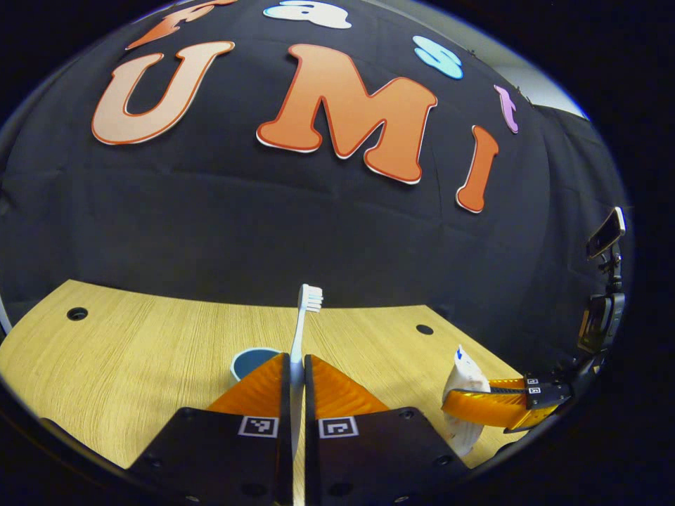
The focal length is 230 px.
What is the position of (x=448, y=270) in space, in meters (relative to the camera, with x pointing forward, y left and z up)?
(0.688, -0.377, -0.064)

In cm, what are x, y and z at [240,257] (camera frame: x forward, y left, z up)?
(44.4, 20.4, -1.1)

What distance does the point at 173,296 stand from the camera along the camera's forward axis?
0.423 m

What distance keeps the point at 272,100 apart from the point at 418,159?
1.147 ft

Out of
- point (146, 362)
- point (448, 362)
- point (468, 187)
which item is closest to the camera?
point (146, 362)

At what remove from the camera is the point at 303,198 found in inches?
17.04

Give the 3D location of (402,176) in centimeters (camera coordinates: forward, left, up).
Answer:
(47.9, -15.6, 19.7)

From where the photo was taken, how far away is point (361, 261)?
569 mm

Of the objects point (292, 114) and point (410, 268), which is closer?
point (292, 114)

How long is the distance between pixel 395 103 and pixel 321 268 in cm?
47.6

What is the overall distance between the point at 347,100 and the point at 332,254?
39.1 centimetres

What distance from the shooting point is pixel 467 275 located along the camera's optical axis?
2.256 feet

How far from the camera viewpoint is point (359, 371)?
14.81 inches

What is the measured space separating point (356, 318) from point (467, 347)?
36.2 centimetres

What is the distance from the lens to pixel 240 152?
34.3 centimetres

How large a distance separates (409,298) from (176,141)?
796 mm

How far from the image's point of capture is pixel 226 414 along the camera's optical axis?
0.191 ft

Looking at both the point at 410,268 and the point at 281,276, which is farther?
the point at 410,268

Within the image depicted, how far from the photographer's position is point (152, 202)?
313mm

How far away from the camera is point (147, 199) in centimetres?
30.5

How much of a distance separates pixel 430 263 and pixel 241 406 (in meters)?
0.672

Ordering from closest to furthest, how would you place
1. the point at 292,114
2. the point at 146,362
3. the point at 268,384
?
the point at 268,384, the point at 146,362, the point at 292,114

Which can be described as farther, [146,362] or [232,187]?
[232,187]
